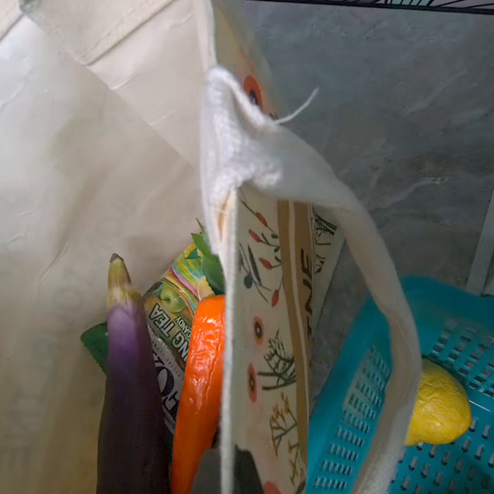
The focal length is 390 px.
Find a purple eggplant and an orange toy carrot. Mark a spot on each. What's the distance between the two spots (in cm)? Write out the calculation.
Purple eggplant: pixel (133, 457), depth ≈ 25.3 cm
Orange toy carrot: pixel (199, 408), depth ≈ 26.3 cm
Difference in the image plane ≈ 4.9 cm
Depth difference = 26.3 − 25.3 = 1.0 cm
Total distance = √(difference in the image plane² + depth difference²) = √(4.9² + 1.0²) = 5.0 cm
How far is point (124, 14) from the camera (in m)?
0.149
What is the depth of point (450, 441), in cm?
27.2
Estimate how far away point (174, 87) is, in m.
0.182
